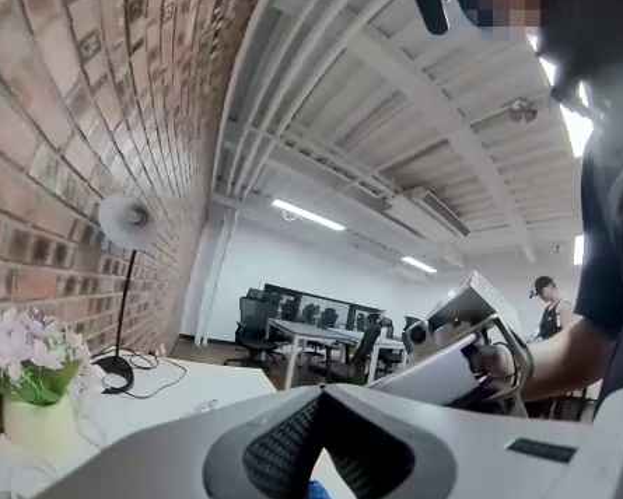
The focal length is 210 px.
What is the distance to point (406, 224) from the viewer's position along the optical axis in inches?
136.80

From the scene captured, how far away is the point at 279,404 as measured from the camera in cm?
7.5

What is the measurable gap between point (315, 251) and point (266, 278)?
1.25 metres

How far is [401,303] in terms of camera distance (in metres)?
5.00

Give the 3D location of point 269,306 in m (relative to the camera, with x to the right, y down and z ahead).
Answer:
(-0.690, 0.915, 3.326)

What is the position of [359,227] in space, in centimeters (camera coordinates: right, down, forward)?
(93.7, -44.0, 413.5)

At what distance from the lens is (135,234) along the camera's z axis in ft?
1.45

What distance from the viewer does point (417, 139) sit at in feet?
6.55

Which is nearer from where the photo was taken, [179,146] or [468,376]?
[468,376]

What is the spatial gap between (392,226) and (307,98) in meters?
2.35

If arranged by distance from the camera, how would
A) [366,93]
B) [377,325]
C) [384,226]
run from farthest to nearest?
[384,226] > [377,325] > [366,93]

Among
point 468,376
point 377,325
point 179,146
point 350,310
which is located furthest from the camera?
point 350,310

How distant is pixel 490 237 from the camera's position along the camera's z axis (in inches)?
130.73

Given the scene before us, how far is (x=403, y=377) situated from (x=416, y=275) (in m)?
5.56

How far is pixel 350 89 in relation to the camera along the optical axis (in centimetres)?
171.6

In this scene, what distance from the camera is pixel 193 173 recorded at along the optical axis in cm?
142.8

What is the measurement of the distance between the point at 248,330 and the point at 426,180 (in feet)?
10.65

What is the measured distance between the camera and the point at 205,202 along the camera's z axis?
8.929 ft

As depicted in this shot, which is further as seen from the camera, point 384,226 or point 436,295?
point 436,295

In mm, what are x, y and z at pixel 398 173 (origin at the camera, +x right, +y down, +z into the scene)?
(1102, -1007, 2578)

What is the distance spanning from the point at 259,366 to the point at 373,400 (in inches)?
130.01

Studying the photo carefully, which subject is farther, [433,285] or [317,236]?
[433,285]

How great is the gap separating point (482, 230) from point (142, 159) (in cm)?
450.5
